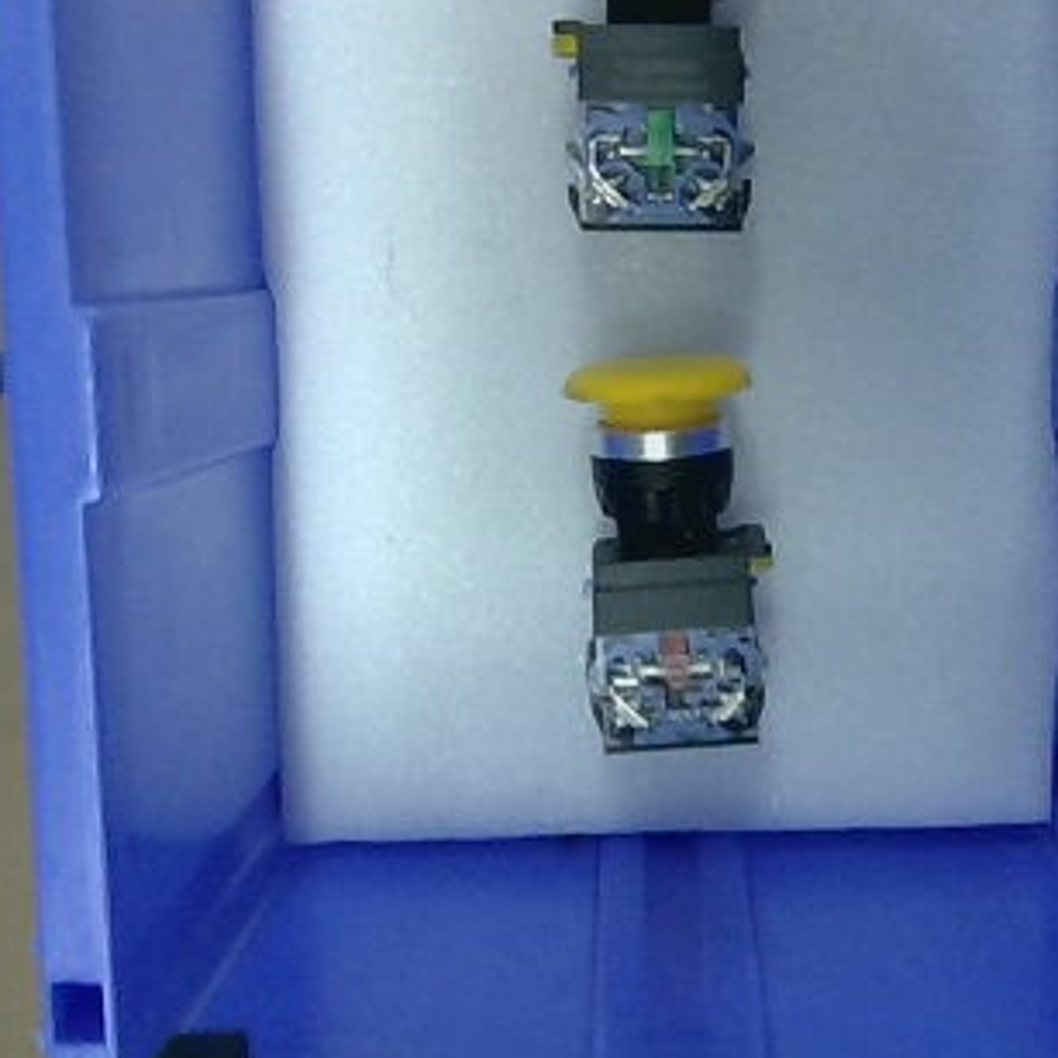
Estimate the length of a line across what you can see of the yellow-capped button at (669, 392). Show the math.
Actual size ≈ 3.3 cm
Edge pixels: (566, 392), (728, 392)
Size in the image = 728 - 566 = 162 px
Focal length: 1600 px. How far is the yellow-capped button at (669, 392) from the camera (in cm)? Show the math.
Depth = focal length × actual size / size in the image = 1600 × 3.3 / 162 = 32.6 cm
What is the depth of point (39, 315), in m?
0.24
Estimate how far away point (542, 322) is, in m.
0.35
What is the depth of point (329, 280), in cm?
34.4
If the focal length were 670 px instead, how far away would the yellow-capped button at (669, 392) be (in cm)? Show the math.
Depth = focal length × actual size / size in the image = 670 × 3.3 / 162 = 13.6 cm
